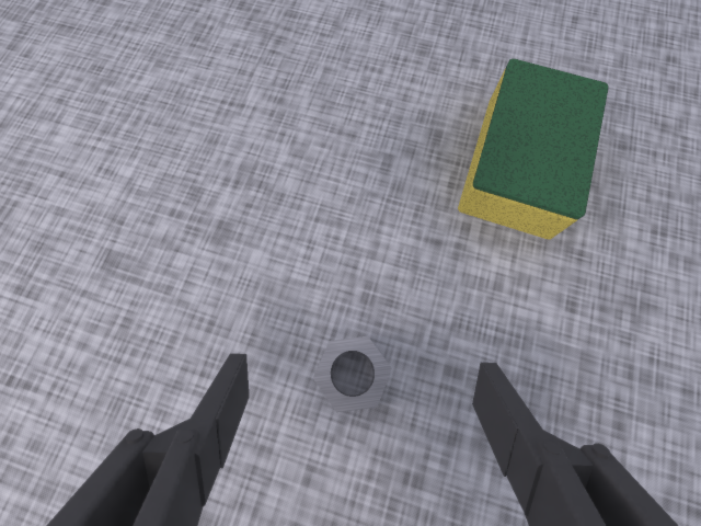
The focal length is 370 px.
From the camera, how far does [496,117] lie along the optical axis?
235 mm

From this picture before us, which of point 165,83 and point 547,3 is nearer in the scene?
point 165,83

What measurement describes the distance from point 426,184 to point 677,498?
233 millimetres

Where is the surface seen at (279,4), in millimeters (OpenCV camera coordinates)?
(-60, -219, 317)

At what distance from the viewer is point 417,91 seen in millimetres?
290

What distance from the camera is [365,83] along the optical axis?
11.51 inches

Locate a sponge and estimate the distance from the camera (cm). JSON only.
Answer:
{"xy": [536, 150], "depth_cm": 22.8}

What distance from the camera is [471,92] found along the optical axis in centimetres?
28.9

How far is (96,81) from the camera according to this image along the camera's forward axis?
0.966ft

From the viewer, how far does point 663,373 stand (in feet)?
0.74

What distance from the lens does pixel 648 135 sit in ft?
0.91

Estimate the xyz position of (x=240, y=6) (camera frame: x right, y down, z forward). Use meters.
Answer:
(-0.093, -0.218, 0.317)

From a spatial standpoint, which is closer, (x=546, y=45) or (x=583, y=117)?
(x=583, y=117)

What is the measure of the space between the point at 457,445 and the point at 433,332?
0.214 ft

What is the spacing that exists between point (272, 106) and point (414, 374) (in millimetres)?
220

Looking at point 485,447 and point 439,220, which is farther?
point 439,220

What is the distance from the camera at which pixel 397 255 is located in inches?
9.84

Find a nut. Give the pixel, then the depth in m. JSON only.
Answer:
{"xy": [325, 374], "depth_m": 0.208}

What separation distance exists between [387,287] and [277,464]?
4.81 inches
